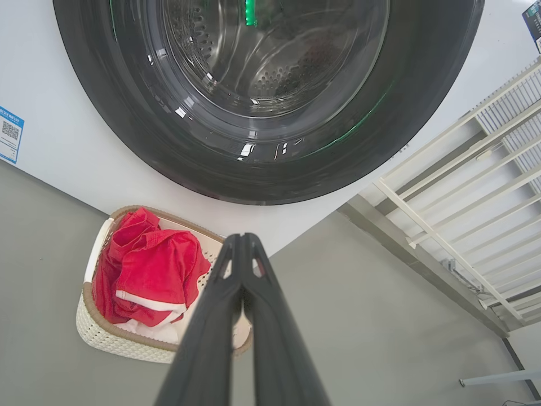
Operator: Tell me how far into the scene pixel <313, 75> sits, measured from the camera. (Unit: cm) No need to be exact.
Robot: It's 43 cm away.
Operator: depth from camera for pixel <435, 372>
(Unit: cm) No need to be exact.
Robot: The camera is 125 cm from pixel <435, 372>.
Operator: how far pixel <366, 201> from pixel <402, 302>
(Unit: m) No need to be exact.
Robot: About 0.73 m, straight-line.
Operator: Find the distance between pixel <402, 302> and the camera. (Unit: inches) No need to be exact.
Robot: Depth: 59 in.
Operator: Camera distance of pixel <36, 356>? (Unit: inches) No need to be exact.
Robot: Close to 14 in.
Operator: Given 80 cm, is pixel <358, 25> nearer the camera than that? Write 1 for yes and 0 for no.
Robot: 1
